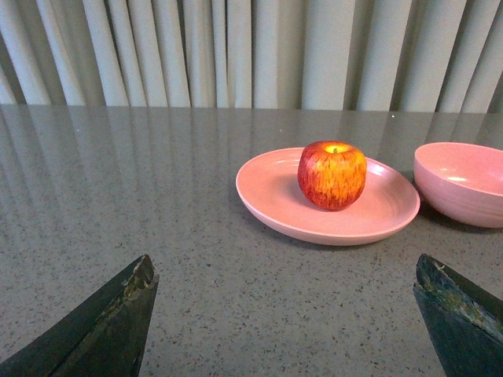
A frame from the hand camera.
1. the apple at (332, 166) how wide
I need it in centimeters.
Approx. 6.9cm
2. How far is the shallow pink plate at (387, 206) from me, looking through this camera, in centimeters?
Approx. 33.8cm
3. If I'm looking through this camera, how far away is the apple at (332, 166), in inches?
Approx. 11.9in
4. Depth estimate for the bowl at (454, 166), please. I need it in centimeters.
Approx. 38.2cm
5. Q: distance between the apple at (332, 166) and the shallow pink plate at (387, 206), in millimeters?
Approx. 86mm
